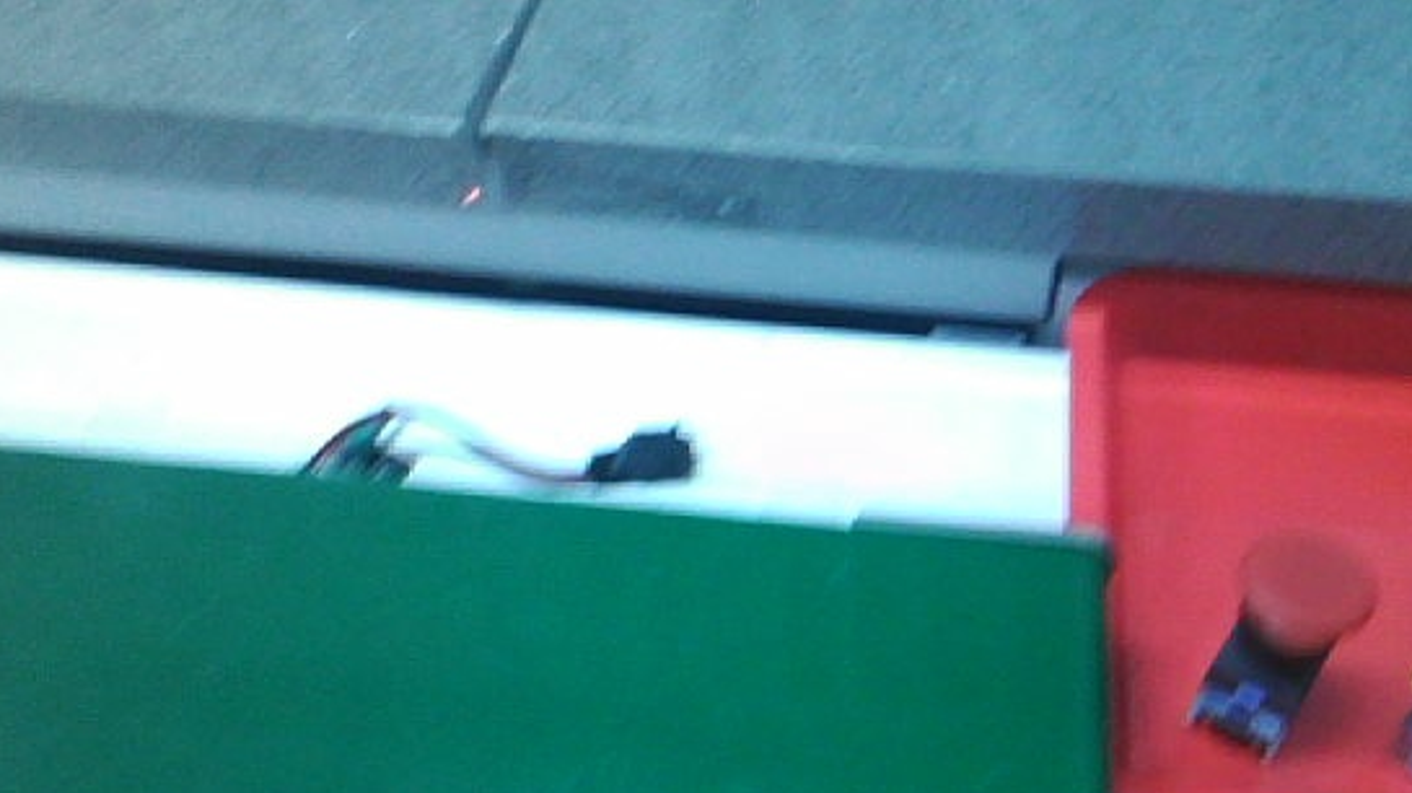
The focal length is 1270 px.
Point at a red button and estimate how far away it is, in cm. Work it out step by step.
Position in the image: (1307, 586)
Endpoints: (1268, 535), (1338, 635)
Span in pixels = √((1338 − 1268)² + (635 − 535)²) = 122 px
True span ≈ 3.6 cm
Distance from the camera = focal length × true span ÷ span in pixels = 1270 × 3.6 ÷ 122 = 37.5 cm
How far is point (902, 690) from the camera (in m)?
0.362
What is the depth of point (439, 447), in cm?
51.2
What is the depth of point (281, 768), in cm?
35.3
